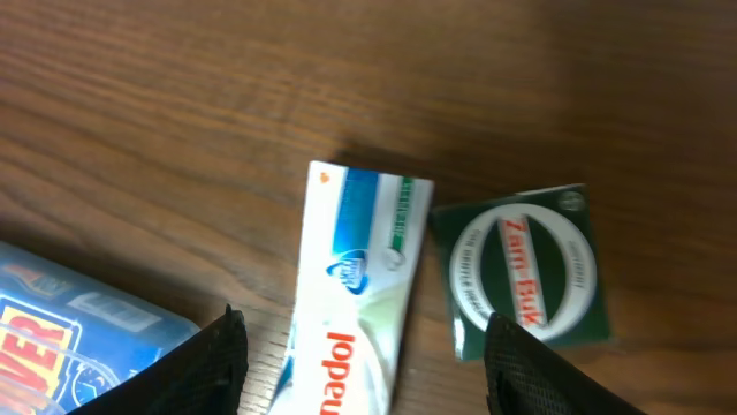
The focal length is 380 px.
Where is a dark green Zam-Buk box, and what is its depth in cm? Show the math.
Pixel: (515, 241)
Opposite edges: (444, 286), (595, 260)
Span in pixels = √((595 - 444)² + (286 - 260)²) = 153 px
Physical span ≈ 6.0 cm
Depth = focal length × physical span / span in pixels = 380 × 6.0 / 153 = 14.9 cm
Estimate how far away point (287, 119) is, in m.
0.19
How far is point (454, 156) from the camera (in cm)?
18.0
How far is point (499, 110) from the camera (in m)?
0.18
